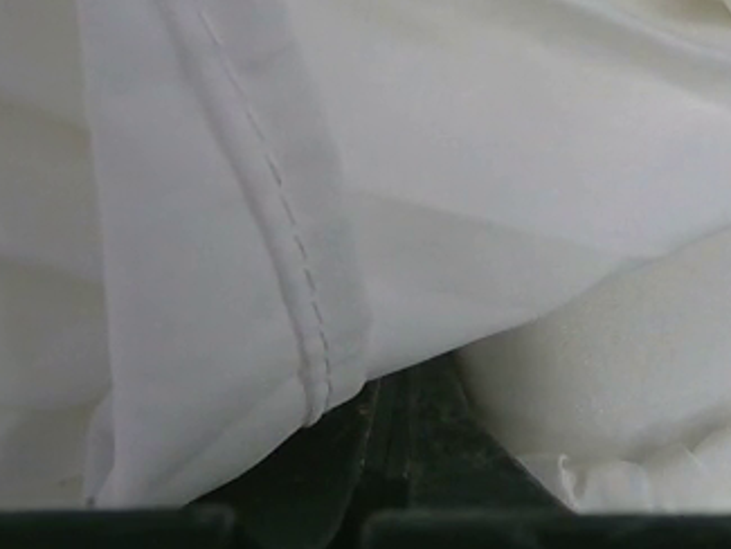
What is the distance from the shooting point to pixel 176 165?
104 millimetres

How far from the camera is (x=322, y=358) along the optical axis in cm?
11.5

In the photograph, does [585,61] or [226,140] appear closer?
[226,140]

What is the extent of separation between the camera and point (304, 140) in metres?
0.111

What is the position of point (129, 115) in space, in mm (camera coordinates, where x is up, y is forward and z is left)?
(18, 101, 27)

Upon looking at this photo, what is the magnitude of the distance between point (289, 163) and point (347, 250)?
0.046ft

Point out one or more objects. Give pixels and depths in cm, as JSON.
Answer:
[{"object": "skirt", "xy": [500, 41], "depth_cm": 12.9}]

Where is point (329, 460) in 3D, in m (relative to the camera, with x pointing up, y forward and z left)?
(-0.019, 0.092, 0.004)

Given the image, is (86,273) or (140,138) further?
(86,273)

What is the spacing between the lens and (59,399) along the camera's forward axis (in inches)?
5.26

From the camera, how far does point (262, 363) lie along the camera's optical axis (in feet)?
0.364

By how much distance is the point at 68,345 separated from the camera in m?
0.132

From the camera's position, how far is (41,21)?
0.117 m

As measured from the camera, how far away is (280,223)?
11.0 centimetres

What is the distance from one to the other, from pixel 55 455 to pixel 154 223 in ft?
0.169

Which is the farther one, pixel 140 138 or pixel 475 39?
pixel 475 39

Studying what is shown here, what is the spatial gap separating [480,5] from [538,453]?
84 mm

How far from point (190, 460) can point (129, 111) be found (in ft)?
0.137
